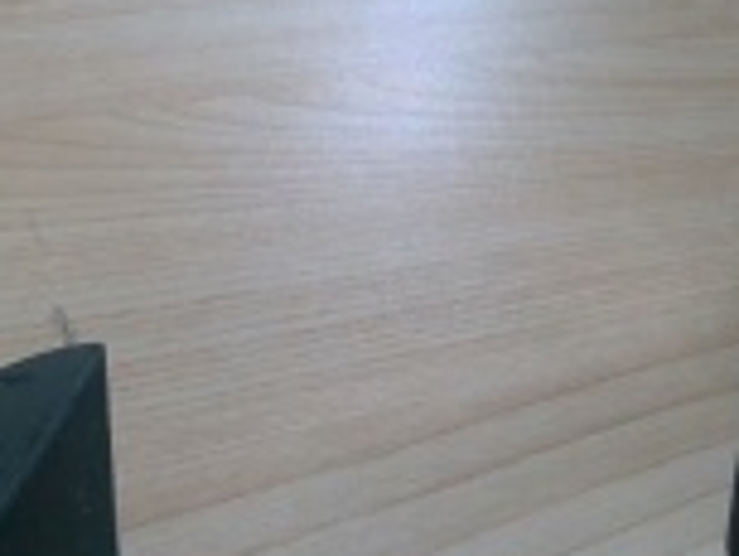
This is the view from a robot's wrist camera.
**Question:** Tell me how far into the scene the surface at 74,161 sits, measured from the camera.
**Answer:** 228mm

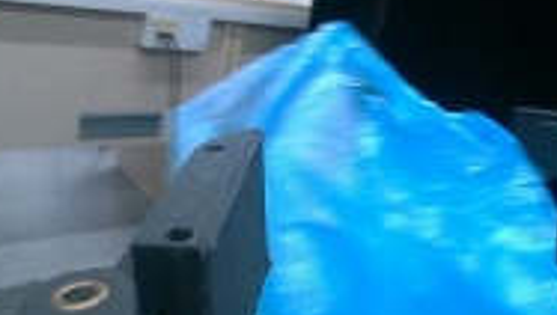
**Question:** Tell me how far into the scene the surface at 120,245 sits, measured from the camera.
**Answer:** 1819mm

